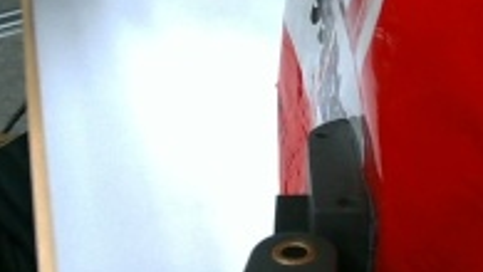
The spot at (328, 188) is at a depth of 85 millimetres.
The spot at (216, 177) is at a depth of 328 millimetres.
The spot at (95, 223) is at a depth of 325 millimetres.
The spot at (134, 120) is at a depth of 361 millimetres.
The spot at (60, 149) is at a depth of 358 millimetres.
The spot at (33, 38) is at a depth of 419 millimetres.
